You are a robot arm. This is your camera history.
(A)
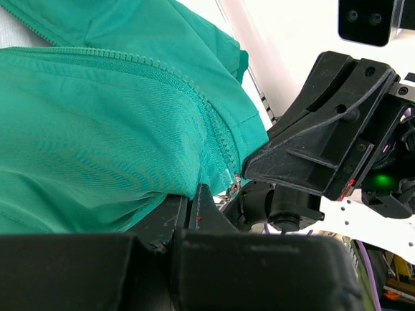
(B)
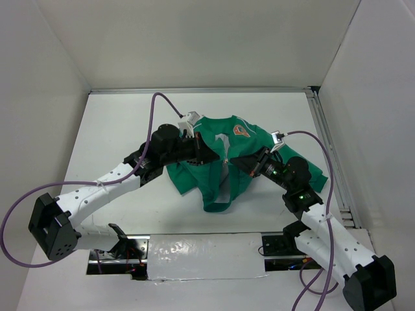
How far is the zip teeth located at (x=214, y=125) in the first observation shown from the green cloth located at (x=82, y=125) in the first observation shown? 6.9 cm.
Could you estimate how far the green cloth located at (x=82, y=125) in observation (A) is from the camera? 14.2 cm.
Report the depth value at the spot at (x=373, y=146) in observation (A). 19.9 cm.
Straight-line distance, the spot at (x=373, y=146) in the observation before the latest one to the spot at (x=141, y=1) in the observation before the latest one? 25.9 cm.
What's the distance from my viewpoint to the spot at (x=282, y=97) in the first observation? 71.7 cm.
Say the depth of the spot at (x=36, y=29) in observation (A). 29.2 cm.
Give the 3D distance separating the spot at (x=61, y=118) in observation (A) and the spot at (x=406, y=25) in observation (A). 24.0 cm.
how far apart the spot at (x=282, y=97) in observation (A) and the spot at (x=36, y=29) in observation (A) 56.5 cm.
